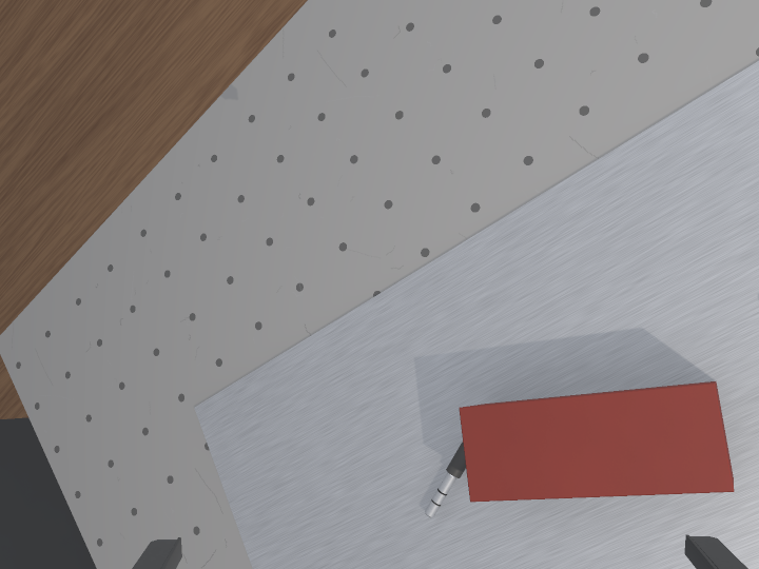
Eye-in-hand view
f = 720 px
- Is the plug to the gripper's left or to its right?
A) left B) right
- B)
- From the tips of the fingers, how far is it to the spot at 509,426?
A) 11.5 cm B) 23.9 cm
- B)
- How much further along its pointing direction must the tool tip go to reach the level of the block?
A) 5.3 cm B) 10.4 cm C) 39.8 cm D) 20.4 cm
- D)
